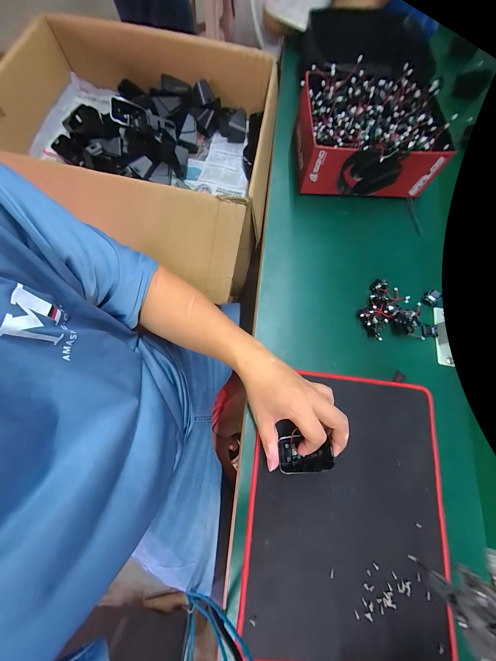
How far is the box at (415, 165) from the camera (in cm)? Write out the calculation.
Edge pixels: (304, 76), (453, 156)
Physical size ≈ 31.7 cm
Size in pixels = √((453 − 304)² + (156 − 76)²) = 169 px
Focal length ≈ 230 px
Distance = focal length × physical size / size in pixels = 230 × 31.7 / 169 = 43.1 cm
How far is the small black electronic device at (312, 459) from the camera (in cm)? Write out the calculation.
Edge pixels: (278, 455), (333, 455)
Physical size ≈ 7.2 cm
Size in pixels = 333 − 278 = 55 px
Distance = focal length × physical size / size in pixels = 230 × 7.2 / 55 = 30.1 cm
